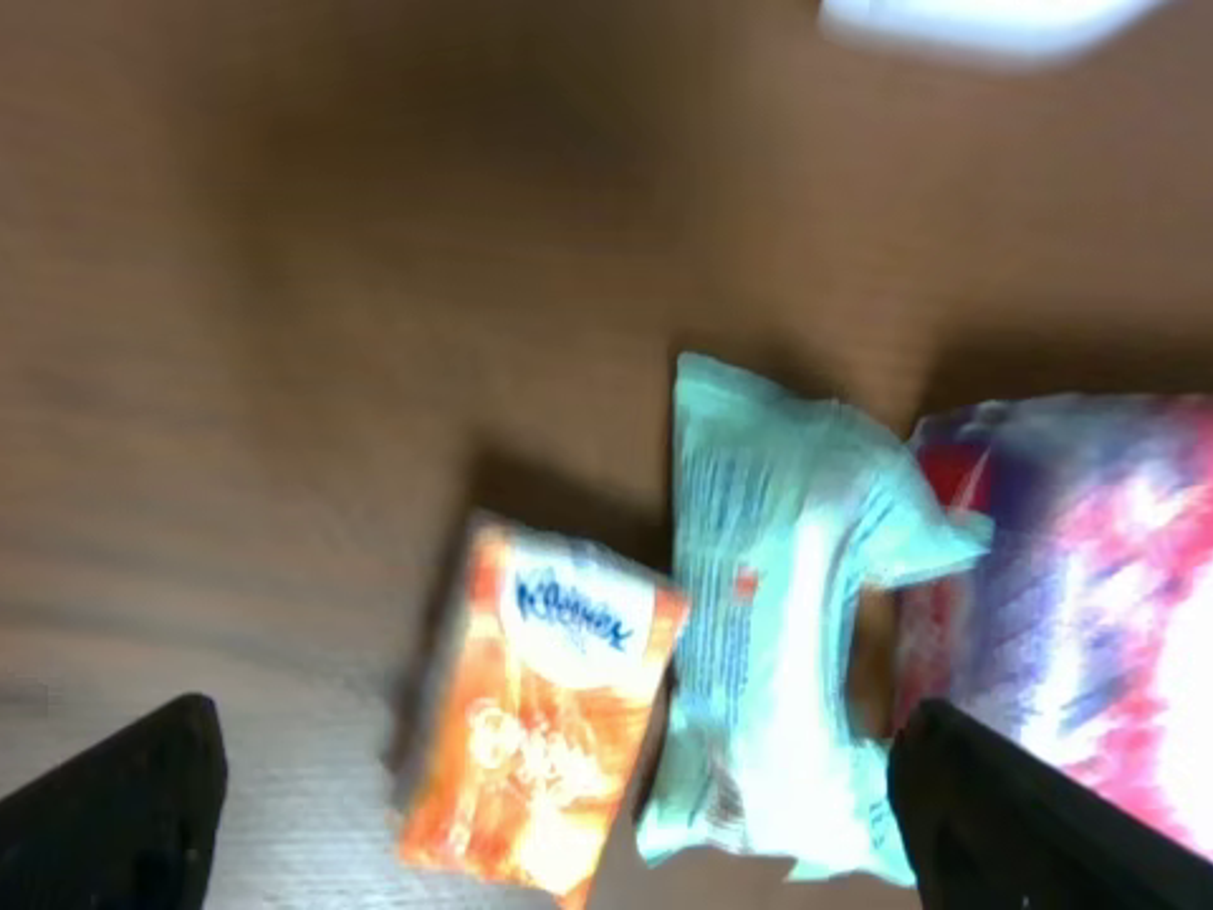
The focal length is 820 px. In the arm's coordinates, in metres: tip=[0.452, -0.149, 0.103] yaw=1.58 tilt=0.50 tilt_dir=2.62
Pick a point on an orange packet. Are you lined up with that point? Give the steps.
Orange packet: at (572, 618)
Going straight down, the gripper lands at: (427, 583)
Offset right in the picture ≈ 0.027 m
Offset up in the picture ≈ -0.002 m
Picture right, in the arm's axes = (cos(yaw), sin(yaw)) = (cos(1.58), sin(1.58)) = (-0.009, 1.000)
Picture up, in the arm's axes = (-sin(yaw), cos(yaw)) = (-1.000, -0.009)
Move = offset right · picture right + offset up · picture up = 0.027 · (-0.009, 1.000) + (-0.002) · (-1.000, -0.009) = (0.002, 0.027) m
New position = tip + move = (0.452, -0.149) + (0.002, 0.027) = (0.454, -0.122) m
Distance to move = √(0.002² + 0.027²) = 0.027 m
Lined up (within 0.02 m)? 0.027 ≥ 0.02, so no
